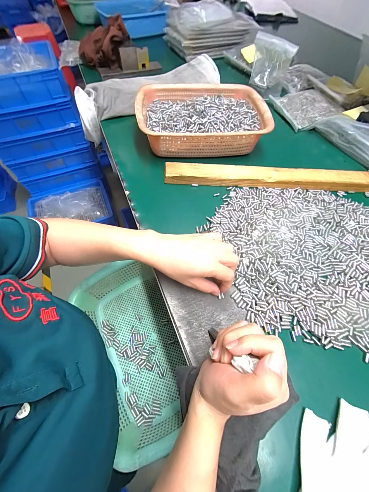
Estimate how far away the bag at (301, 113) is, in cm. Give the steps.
Edge pixels: (269, 97), (342, 111)
True size ~ 20.9 cm
Apparent size = sqrt((342 - 269)**2 + (111 - 97)**2) = 74 px
Focal length ~ 200 px
Distance from the camera = focal length * true size / apparent size = 200 * 20.9 / 74 = 56.5 cm
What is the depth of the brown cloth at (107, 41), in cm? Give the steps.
Edge pixels: (81, 61), (127, 31)
True size ~ 17.4 cm
Apparent size = sqrt((127 - 81)**2 + (61 - 31)**2) = 55 px
Distance from the camera = focal length * true size / apparent size = 200 * 17.4 / 55 = 63.3 cm
